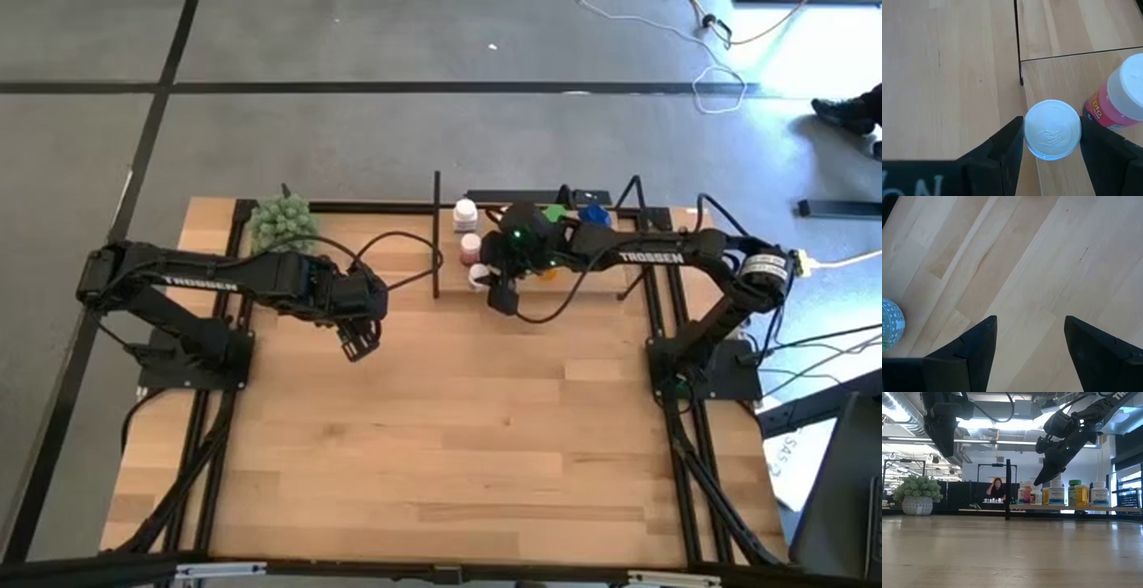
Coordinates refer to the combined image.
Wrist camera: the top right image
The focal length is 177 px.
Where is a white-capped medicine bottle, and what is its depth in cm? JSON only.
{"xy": [1053, 129], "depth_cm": 10.0}
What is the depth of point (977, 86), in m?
0.225
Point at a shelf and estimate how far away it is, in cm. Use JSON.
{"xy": [1079, 71], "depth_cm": 18.7}
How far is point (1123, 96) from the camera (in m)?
0.099
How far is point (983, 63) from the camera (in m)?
0.238
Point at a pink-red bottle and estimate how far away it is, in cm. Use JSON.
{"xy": [1138, 89], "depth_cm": 9.6}
